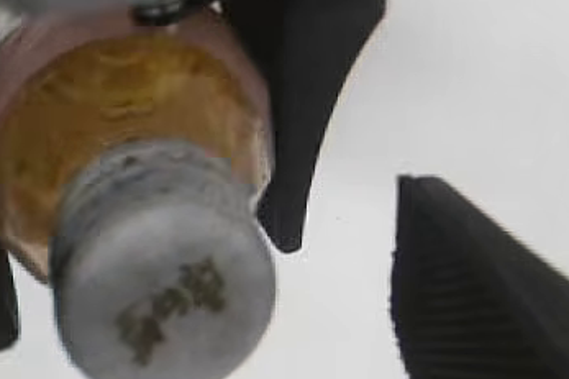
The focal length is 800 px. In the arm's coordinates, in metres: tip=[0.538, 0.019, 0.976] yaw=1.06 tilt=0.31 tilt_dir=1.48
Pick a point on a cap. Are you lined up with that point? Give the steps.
Cap: pixel (159, 289)
Where the gripper would land: (201, 243)
Gap right in the picture ≈ -0.010 m
Gap up in the picture ≈ 0.004 m
Picture right, in the arm's axes = (cos(yaw), sin(yaw)) = (cos(1.06), sin(1.06)) = (0.489, 0.872)
Picture up, in the arm's axes = (-sin(yaw), cos(yaw)) = (-0.872, 0.489)
Move = gap right · picture right + gap up · picture up = -0.010 · (0.489, 0.872) + 0.004 · (-0.872, 0.489) = (-0.008, -0.007) m
Target = tip + move = (0.538, 0.019) + (-0.008, -0.007) = (0.530, 0.012) m
Distance to move = √((-0.008)² + (-0.007)²) = 0.011 m
Lined up (within 0.02 m)? 0.011 < 0.02, so yes
